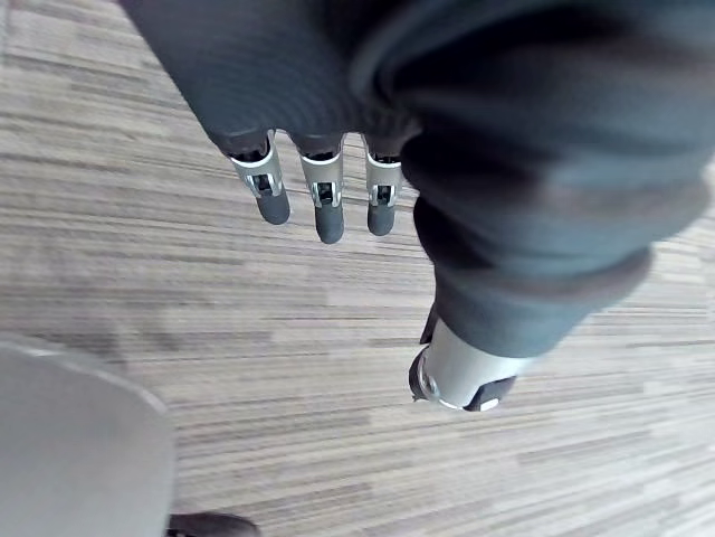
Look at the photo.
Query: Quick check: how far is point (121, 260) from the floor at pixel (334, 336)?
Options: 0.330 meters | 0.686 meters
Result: 0.330 meters
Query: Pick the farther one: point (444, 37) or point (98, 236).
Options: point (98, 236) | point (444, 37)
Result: point (98, 236)
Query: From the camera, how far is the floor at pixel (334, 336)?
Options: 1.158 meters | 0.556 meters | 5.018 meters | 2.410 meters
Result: 0.556 meters
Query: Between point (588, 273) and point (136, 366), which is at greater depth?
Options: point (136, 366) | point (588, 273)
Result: point (136, 366)
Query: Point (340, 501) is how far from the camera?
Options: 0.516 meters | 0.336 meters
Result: 0.516 meters
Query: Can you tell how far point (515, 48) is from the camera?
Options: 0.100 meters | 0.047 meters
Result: 0.047 meters
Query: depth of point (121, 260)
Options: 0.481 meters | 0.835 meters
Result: 0.481 meters
